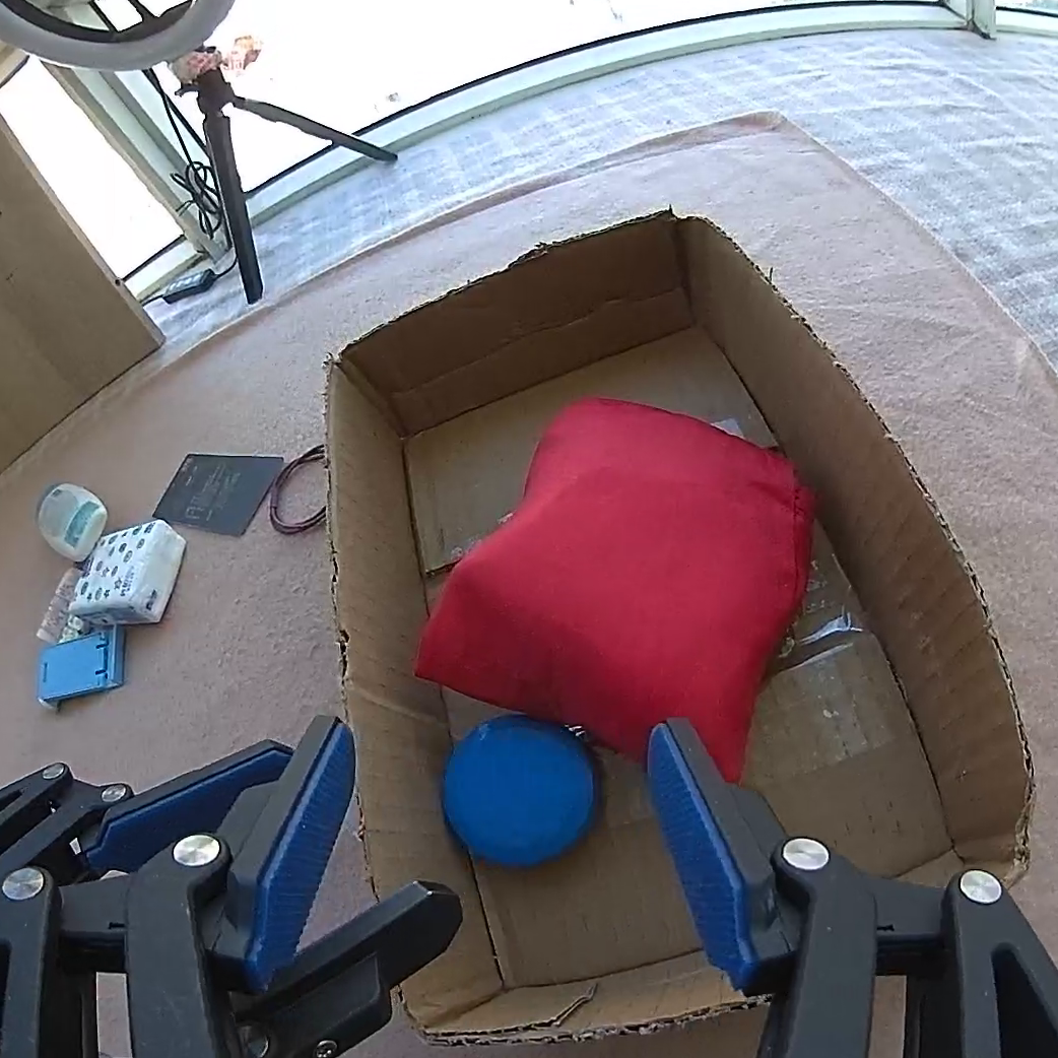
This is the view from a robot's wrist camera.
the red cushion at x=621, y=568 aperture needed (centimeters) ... 9.2
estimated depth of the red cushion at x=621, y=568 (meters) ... 0.177
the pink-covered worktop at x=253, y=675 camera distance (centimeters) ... 27.5
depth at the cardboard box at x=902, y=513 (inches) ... 6.0
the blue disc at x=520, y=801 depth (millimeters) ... 184
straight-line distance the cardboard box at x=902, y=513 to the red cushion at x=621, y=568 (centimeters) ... 8.5
